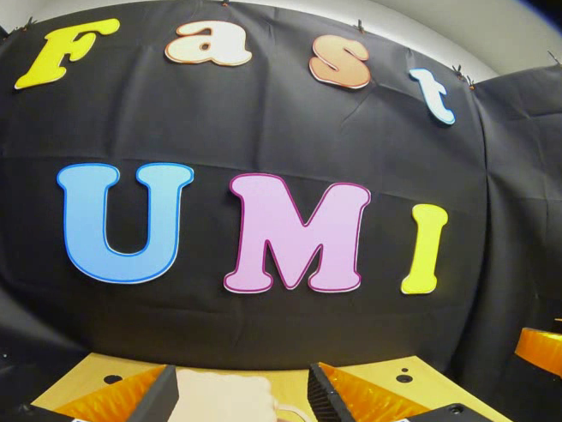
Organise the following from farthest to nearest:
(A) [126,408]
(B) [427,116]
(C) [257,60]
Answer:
(B) [427,116], (C) [257,60], (A) [126,408]

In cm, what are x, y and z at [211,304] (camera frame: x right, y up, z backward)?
(-16.9, -26.2, -62.2)

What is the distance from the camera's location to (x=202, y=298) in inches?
24.24

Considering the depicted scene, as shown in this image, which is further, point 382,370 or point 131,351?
point 382,370

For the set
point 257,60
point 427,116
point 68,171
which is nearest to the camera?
point 68,171

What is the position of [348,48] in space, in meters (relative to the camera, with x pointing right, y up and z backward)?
(0.261, 0.665, -0.805)

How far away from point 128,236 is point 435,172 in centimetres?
96.3

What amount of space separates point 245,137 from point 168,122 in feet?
0.663

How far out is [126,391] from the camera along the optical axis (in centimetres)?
8.6

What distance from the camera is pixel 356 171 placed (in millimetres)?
746

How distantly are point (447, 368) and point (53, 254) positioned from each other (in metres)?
1.521

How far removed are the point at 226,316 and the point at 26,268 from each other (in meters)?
0.584

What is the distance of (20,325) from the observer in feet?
1.475

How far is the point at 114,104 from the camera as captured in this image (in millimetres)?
585

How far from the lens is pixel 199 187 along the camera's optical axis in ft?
2.067

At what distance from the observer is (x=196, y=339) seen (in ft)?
2.104

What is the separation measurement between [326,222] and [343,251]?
4.00 inches

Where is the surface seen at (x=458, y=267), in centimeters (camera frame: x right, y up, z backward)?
(67.1, -20.8, -84.9)

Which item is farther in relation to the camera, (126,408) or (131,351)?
(131,351)

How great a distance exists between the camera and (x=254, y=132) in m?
0.678

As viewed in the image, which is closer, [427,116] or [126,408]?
[126,408]

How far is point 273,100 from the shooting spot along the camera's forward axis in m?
0.701

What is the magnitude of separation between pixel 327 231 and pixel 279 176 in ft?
0.660
